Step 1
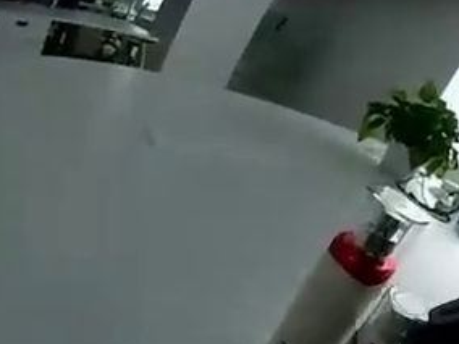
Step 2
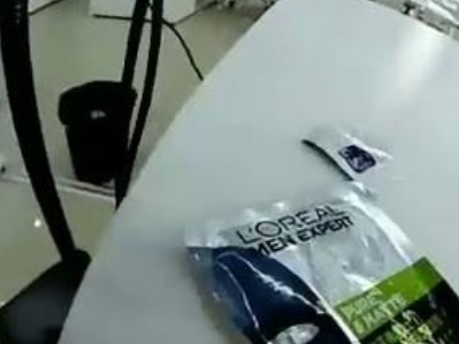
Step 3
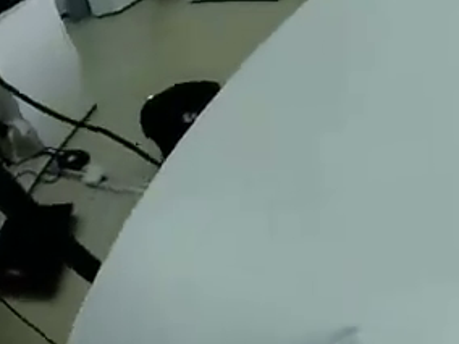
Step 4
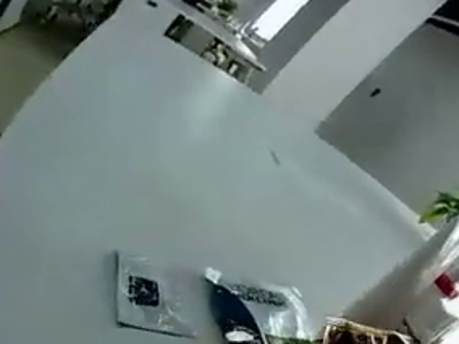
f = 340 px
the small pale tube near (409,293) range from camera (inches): 9.7
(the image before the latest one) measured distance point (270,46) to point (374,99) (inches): 4.4
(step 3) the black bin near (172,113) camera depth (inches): 44.0
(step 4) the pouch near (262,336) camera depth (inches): 9.9
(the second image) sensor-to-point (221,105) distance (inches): 9.8
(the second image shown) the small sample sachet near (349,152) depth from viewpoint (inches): 9.0
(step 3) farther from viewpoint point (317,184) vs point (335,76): point (335,76)
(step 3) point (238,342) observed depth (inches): 5.0
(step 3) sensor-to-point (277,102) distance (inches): 8.8
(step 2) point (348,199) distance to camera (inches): 7.3
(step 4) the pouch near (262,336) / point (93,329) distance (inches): 5.5
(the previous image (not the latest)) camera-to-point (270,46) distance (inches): 11.1
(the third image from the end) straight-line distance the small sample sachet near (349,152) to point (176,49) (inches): 81.0
